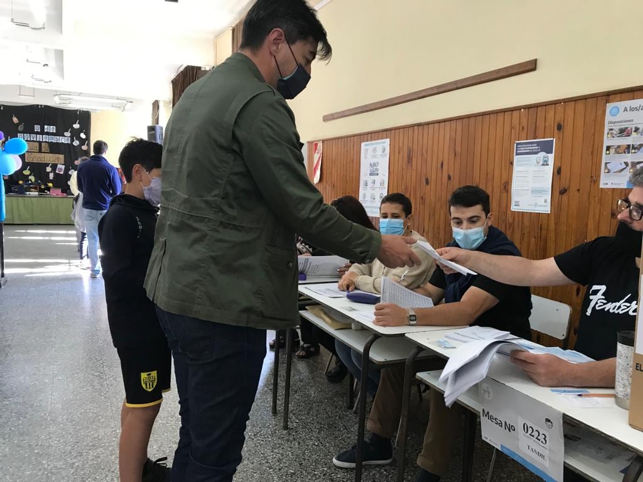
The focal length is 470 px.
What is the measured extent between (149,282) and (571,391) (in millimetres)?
1105

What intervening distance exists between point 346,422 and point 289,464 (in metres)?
0.50

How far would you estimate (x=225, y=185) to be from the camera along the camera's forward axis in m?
1.08

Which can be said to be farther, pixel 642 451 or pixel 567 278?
pixel 567 278

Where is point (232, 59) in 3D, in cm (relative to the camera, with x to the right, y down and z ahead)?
(-23, -46, 120)

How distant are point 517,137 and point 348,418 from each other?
1.80 metres

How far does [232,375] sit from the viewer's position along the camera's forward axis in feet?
3.67

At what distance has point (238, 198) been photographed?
1.09 metres

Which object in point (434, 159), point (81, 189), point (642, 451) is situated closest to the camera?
point (642, 451)

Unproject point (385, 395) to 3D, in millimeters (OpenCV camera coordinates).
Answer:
(279, 671, 2039)

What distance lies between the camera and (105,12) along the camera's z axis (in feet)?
21.3

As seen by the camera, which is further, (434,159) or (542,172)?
(434,159)

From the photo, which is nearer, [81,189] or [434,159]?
[434,159]

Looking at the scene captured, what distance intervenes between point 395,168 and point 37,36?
6.07 m

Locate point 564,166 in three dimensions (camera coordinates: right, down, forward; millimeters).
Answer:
(1227, -378, 2371)

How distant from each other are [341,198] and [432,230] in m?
0.72

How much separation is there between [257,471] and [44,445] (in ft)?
3.29

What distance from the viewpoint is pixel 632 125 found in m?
2.05

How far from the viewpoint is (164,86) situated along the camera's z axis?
10391 mm

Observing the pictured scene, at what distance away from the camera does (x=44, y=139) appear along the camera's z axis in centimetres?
1312

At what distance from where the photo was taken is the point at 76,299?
16.1 ft

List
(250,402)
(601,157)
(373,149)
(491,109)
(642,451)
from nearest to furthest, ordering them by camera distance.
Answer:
(642,451) → (250,402) → (601,157) → (491,109) → (373,149)

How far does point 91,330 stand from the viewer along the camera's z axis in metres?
3.90
